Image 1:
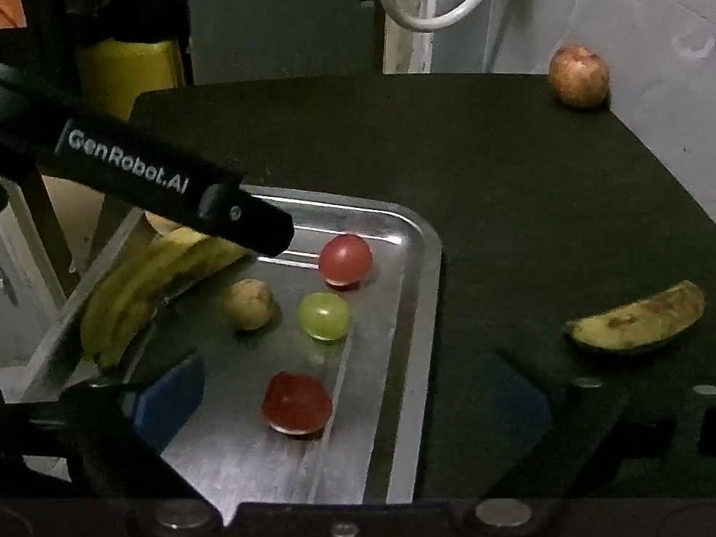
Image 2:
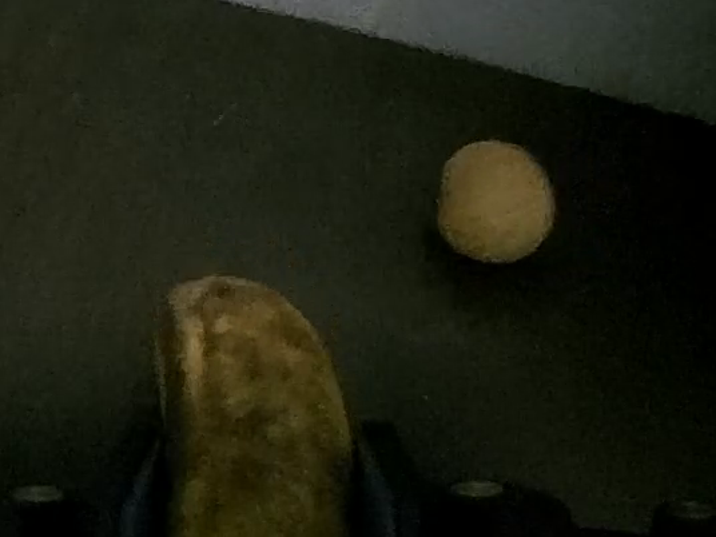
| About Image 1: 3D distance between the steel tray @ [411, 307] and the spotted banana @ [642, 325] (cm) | 13.1 |
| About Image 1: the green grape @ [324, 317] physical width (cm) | 2.9 |
